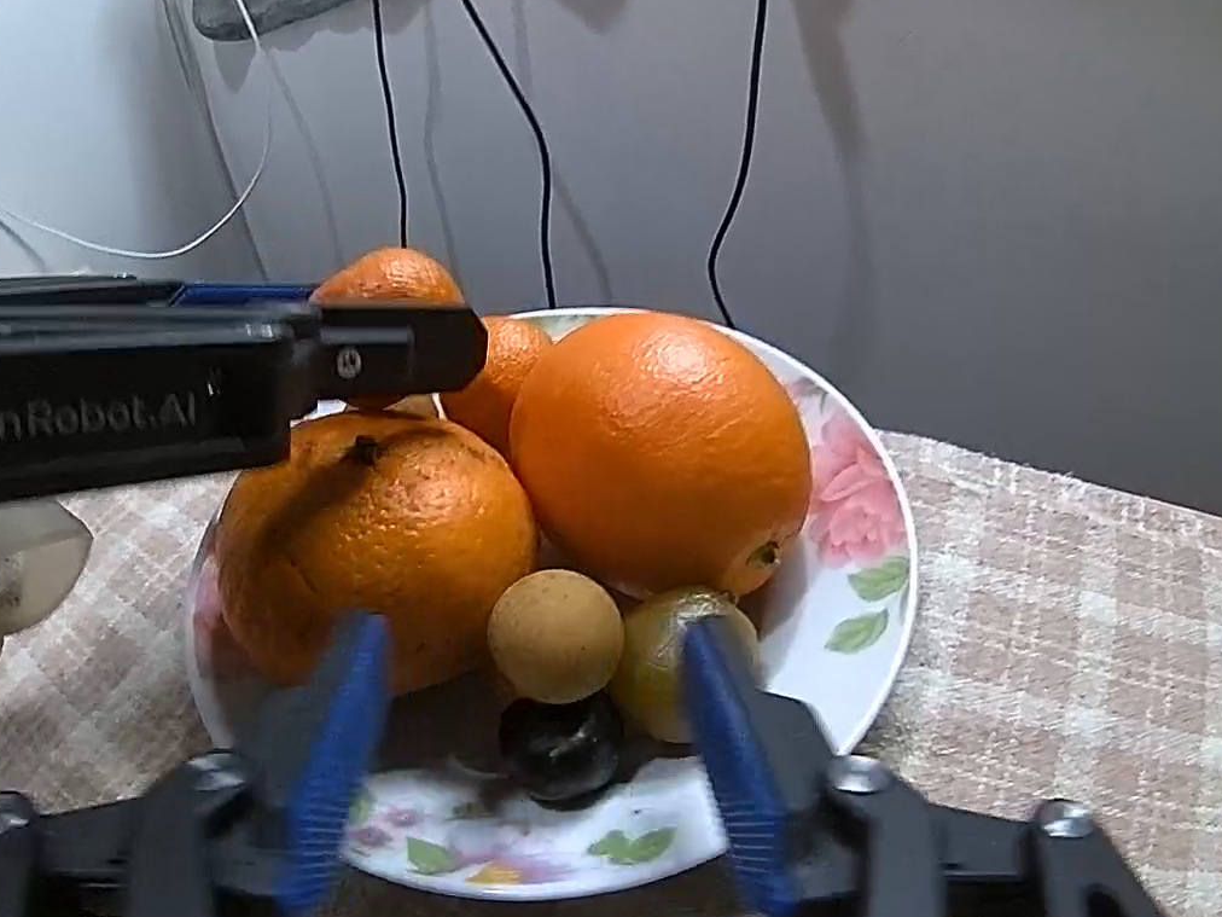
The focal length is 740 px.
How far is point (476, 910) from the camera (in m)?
0.136
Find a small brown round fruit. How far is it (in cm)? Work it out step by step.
Pixel: (553, 625)
Edge pixels: (531, 574), (581, 698)
Size in the image = sqrt((581 - 531)**2 + (698 - 574)**2) = 134 px
Real size ~ 2.4 cm
Depth = focal length * real size / size in the image = 740 * 2.4 / 134 = 13.3 cm
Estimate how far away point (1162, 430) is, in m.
0.309
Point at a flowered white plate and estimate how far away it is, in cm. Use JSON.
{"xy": [438, 820], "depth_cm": 13.0}
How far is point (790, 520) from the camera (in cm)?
15.2
